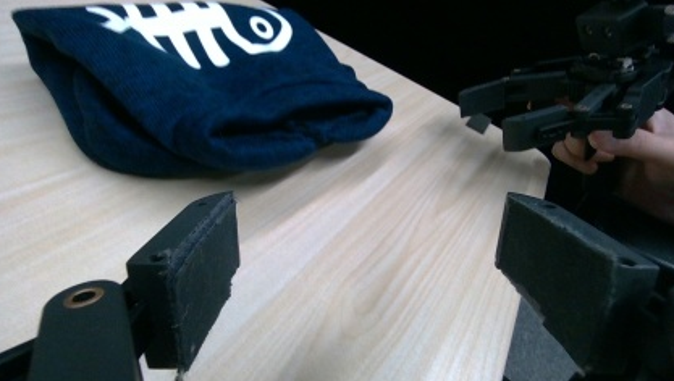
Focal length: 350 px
<question>How far into the scene is point x=209, y=34, counting from the camera? (Unit: cm) No need to be exact.</question>
<answer>~25 cm</answer>
<question>Depth ordering question: point x=62, y=191 in front of point x=471, y=129 relative to the camera?</question>
<answer>Yep</answer>
<question>Which one is less deep in the scene, point x=351, y=155 or point x=5, y=212?</question>
<answer>Point x=5, y=212</answer>
<question>Straight-line distance, point x=312, y=294 to point x=5, y=212? (Unit: cm) No need to be exact.</question>
<answer>~14 cm</answer>
<question>depth of point x=312, y=294
(Unit: cm) No need to be exact.</question>
<answer>~17 cm</answer>
<question>What's the as-the-crow-flies distance from point x=62, y=191 to point x=471, y=129? (Unit: cm) No need to be exact.</question>
<answer>~33 cm</answer>
<question>Does the gap between the lens and point x=469, y=200 exceed 40 cm?</question>
<answer>Nope</answer>
